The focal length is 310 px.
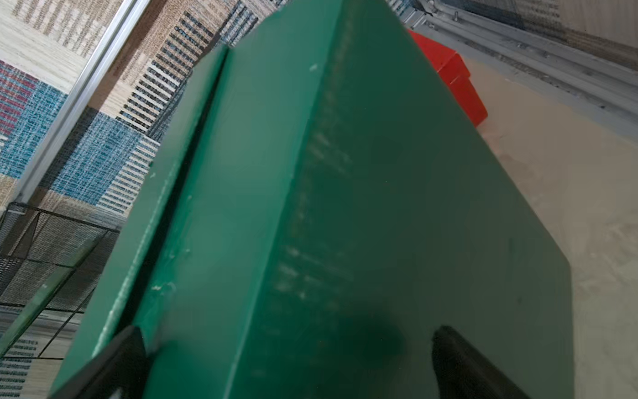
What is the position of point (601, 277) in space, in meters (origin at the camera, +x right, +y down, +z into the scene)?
(0.244, 0.061, 0.299)

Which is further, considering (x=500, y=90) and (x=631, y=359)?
(x=500, y=90)

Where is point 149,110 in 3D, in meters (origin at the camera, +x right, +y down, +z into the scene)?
(-0.345, -0.168, 0.581)

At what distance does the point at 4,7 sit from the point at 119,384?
61.4 centimetres

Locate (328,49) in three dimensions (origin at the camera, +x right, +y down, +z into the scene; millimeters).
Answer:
(3, -43, 91)

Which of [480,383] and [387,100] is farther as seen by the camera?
[387,100]

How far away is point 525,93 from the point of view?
1.296 ft

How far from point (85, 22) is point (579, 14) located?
69.2 centimetres

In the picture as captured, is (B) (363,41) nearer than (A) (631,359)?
Yes

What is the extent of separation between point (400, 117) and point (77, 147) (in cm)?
69.4

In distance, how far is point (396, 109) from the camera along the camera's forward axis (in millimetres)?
115

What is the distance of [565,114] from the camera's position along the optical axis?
1.185 ft

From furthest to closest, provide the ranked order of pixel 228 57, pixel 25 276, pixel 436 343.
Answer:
pixel 25 276 → pixel 228 57 → pixel 436 343

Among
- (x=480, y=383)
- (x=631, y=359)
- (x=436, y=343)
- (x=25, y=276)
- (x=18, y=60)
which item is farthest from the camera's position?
(x=25, y=276)

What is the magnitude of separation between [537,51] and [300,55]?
0.476m

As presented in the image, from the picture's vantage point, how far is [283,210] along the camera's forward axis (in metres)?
0.077

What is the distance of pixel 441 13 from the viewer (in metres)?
0.582

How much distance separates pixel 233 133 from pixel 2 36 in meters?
0.596

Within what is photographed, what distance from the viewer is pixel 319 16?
102 mm

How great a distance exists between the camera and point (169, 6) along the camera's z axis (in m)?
0.483

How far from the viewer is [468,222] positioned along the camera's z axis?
0.156 m

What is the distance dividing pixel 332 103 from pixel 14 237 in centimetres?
83.4

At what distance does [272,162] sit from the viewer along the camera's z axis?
8.7 cm
